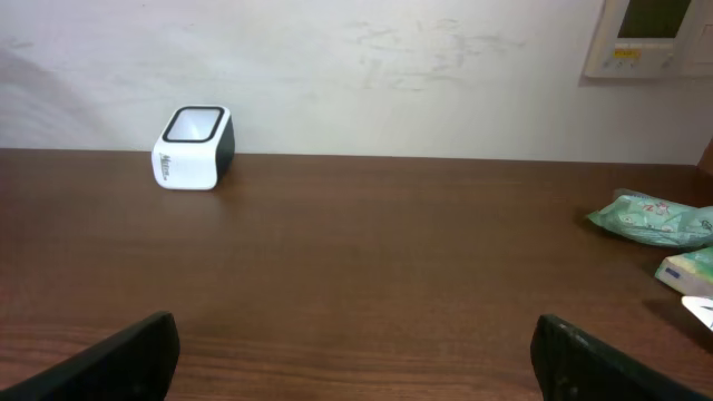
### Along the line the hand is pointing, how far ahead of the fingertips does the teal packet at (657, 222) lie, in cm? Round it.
27 cm.

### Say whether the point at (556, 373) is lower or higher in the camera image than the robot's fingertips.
Lower.

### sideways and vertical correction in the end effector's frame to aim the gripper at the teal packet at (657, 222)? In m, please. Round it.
Right by 0.33 m / down by 0.11 m.

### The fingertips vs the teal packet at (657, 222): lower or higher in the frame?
Lower.

